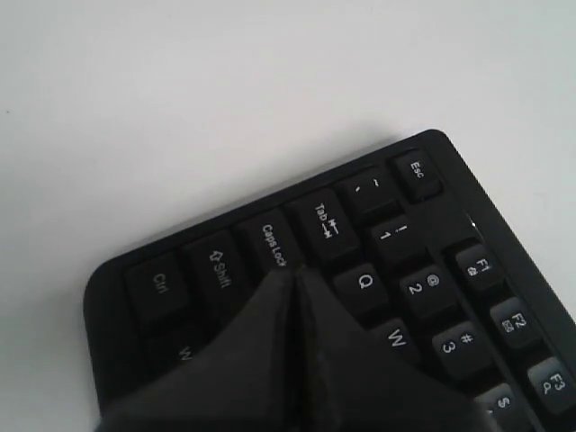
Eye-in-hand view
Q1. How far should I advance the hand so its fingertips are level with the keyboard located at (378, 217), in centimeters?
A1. Roughly 3.8 centimeters.

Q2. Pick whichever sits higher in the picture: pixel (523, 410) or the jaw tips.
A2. The jaw tips.

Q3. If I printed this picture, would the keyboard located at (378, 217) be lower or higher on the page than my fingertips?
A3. Higher.

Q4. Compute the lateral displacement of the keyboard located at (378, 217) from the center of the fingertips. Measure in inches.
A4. Right 1.2 inches.

